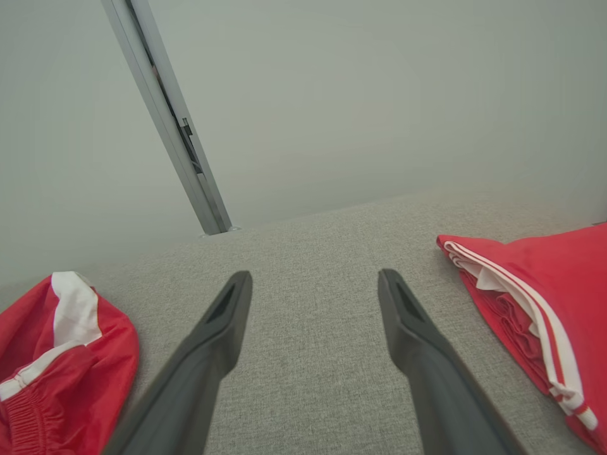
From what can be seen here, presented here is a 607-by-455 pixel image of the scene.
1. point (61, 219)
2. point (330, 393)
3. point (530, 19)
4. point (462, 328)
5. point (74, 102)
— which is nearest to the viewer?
point (330, 393)

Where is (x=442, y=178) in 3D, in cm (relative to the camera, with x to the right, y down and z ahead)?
(32.0, -11.3, 72.2)

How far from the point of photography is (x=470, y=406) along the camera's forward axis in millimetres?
57

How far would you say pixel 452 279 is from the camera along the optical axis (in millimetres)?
269

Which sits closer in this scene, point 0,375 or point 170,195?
point 0,375

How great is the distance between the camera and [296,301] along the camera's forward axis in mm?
279

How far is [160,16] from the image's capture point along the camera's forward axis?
0.587 m

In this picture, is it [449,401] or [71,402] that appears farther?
[71,402]

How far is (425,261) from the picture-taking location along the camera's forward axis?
0.298 meters

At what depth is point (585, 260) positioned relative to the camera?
0.227m

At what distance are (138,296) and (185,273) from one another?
0.180 ft

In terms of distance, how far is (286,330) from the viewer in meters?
0.251

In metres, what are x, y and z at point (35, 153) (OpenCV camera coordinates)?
(-0.579, -0.160, 0.682)

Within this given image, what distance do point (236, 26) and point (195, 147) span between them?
24.8 centimetres

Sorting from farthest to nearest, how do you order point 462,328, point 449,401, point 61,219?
point 61,219
point 462,328
point 449,401

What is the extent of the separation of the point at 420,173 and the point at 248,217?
1.377ft

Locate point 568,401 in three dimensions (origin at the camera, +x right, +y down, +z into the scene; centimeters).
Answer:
(13.3, 8.7, 14.3)

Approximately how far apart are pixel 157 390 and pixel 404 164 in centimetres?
72.1

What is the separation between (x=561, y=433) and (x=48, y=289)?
0.403 meters

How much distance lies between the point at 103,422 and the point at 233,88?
23.82 inches

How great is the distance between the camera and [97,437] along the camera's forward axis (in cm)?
18.5

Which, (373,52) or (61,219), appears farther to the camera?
(61,219)

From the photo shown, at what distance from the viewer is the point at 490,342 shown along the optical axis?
20.6 cm
